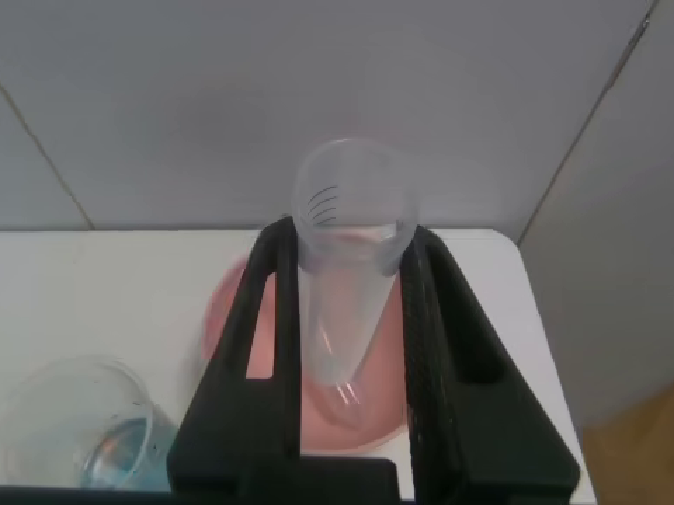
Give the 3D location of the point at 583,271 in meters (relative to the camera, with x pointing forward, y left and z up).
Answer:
(0.485, -0.254, -0.020)

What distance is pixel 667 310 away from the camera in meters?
0.56

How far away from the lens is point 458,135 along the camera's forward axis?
1.104ft

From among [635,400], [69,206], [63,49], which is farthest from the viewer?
[635,400]

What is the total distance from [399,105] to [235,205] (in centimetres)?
16.3

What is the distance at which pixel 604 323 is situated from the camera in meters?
0.58

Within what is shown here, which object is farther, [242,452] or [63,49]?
[63,49]

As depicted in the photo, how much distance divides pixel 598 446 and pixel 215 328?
39.93 inches

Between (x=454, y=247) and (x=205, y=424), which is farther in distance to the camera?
(x=454, y=247)

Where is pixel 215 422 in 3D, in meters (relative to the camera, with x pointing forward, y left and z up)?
(0.071, 0.019, -0.027)

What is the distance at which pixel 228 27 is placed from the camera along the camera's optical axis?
0.27m

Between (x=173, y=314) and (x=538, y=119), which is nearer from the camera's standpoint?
(x=538, y=119)

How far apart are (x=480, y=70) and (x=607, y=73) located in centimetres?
8.1

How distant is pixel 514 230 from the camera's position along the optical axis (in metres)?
0.43

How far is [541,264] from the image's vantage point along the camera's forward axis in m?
0.47

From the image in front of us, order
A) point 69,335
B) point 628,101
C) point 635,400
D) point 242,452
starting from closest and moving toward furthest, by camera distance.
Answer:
point 242,452, point 628,101, point 69,335, point 635,400

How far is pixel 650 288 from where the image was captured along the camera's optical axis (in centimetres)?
51.6

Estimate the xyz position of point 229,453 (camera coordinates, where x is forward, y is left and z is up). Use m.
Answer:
(0.067, 0.016, -0.030)

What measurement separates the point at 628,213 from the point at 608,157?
0.08 m

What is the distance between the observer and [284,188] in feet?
1.23

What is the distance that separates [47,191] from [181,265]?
13.0 centimetres

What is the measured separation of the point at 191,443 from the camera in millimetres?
68

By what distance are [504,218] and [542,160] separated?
0.224 ft
